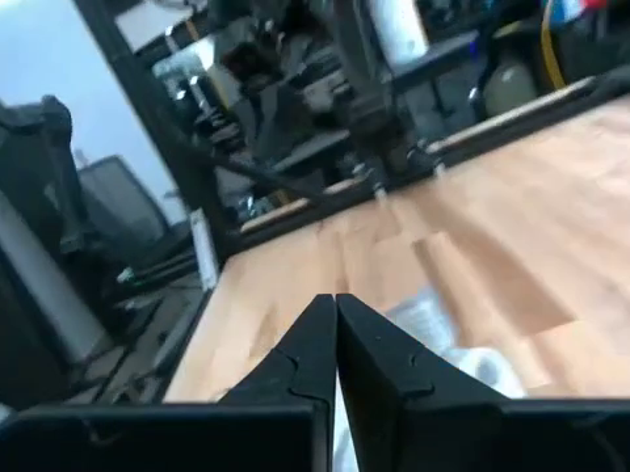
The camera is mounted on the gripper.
Input: What's the distance to the surface at (572, 273) from the camera position?
(A) 69.1 centimeters
(B) 38.7 centimeters
Output: B
Input: What is the distance between the camera and the surface at (580, 137)?
(A) 31.9 centimeters
(B) 67.9 centimeters
Output: B
Input: Find the distance between the surface at (370, 205) and the camera.
(A) 79.5 centimeters
(B) 124.8 centimeters
(C) 195.9 centimeters
(D) 50.7 centimeters
Output: A
Input: Depth of the surface at (180, 422) from the viewer?
(A) 2.0 centimeters
(B) 3.4 centimeters
(C) 1.2 centimeters
(D) 0.7 centimeters
Output: B
